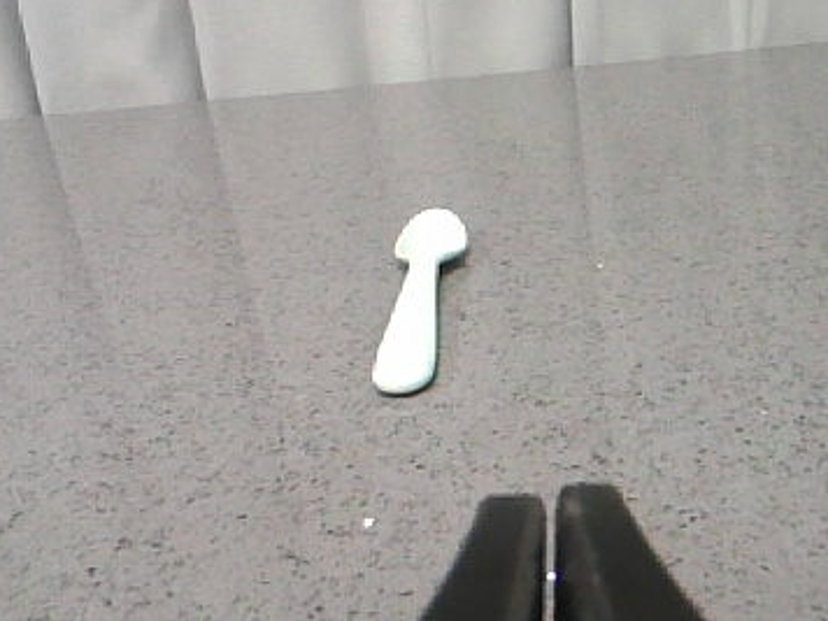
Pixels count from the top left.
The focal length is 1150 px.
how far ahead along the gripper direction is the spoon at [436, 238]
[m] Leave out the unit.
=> 0.387
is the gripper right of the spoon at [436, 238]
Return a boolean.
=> true
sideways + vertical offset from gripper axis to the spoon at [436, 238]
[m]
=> 0.041 left, 0.102 down
